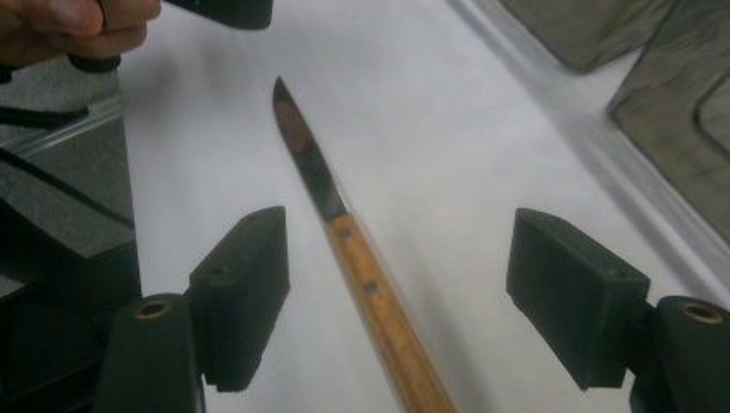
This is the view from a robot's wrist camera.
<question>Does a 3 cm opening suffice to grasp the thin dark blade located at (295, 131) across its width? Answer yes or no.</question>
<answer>yes</answer>
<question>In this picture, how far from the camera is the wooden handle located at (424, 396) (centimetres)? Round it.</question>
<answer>From where the picture was taken, the wooden handle located at (424, 396) is about 13 cm away.</answer>
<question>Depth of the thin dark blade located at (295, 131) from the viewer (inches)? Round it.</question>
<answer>The thin dark blade located at (295, 131) is at a depth of 8 in.</answer>
